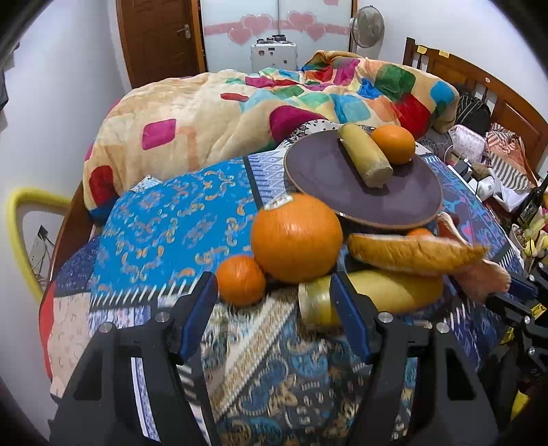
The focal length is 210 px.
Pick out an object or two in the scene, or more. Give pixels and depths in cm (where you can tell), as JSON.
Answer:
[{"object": "orange", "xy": [392, 143], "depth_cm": 21.9}, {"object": "tan curved fruit", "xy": [414, 251], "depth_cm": 10.6}, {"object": "wooden headboard", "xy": [479, 85]}, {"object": "colourful quilt", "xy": [239, 110], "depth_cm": 46.2}, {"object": "dark purple plate", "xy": [322, 171], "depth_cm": 23.8}, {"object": "yellow banana", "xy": [372, 295]}]

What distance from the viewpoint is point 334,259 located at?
0.14 m

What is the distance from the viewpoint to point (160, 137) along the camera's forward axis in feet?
1.35

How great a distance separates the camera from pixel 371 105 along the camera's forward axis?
50.7cm

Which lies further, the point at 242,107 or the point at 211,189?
the point at 242,107

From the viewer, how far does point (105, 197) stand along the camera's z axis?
0.43 metres

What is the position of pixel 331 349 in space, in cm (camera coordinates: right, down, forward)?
(3.9, 8.8, 12.2)

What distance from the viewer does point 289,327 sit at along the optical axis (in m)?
0.14

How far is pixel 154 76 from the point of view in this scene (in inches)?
67.22

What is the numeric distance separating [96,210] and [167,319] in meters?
0.58

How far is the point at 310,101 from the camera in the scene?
1.651ft

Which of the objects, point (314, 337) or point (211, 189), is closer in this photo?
point (314, 337)

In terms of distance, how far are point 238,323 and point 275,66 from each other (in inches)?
68.96

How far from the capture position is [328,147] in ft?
0.88

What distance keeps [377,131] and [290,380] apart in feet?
0.92

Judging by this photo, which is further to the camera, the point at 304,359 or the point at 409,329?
the point at 304,359

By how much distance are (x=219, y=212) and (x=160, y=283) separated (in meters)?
0.09

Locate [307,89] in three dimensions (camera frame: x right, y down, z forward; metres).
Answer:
(0.102, -0.411, 0.562)
